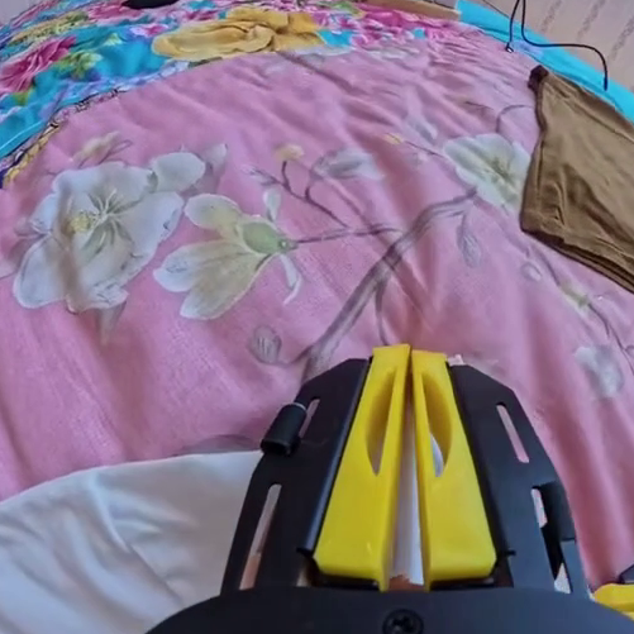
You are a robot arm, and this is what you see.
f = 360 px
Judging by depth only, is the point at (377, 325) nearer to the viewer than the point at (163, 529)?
No.
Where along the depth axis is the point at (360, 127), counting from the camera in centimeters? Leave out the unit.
22.2
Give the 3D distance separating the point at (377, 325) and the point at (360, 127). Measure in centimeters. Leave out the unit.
15.0
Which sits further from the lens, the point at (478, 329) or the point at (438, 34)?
point at (438, 34)
